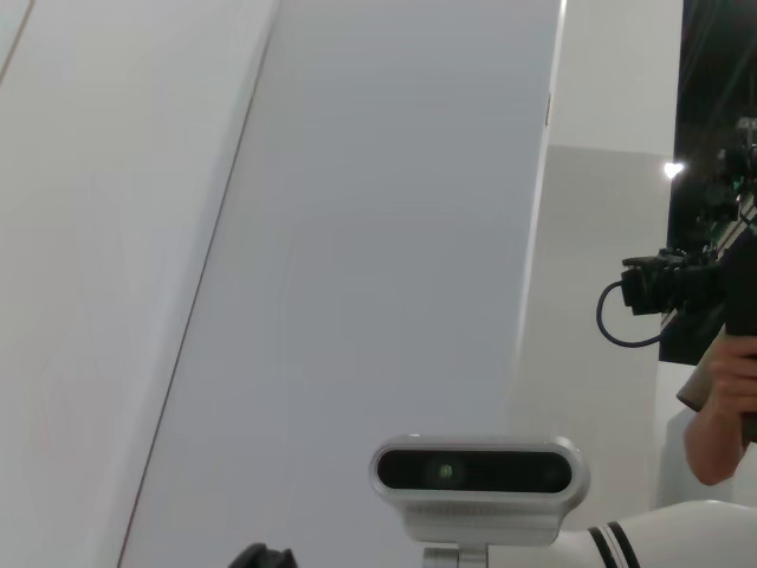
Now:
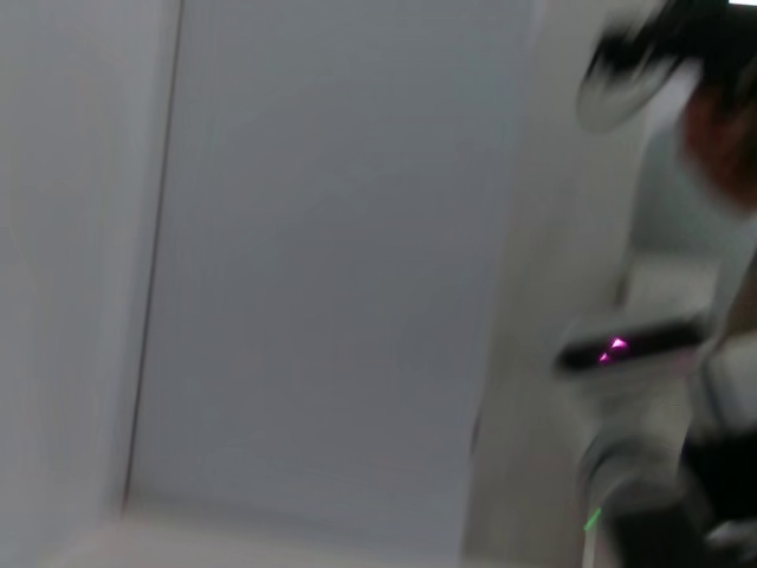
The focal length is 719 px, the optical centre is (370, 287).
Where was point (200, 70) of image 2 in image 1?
[213, 319]
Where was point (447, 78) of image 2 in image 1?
[439, 337]
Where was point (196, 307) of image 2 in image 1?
[170, 552]
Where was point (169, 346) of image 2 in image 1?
out of view
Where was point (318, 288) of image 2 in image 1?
[299, 538]
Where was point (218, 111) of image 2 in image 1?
[224, 356]
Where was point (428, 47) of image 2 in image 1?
[422, 309]
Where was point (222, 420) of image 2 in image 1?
out of view
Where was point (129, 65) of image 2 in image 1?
[147, 307]
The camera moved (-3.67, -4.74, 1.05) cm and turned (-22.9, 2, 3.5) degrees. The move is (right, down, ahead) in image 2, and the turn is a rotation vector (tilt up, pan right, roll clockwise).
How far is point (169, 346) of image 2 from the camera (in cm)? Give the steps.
In image 1: out of view, so can't triangulate
Estimated depth: about 78.4 cm
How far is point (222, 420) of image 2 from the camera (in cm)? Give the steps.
In image 1: out of view, so can't triangulate
Estimated depth: about 78.2 cm
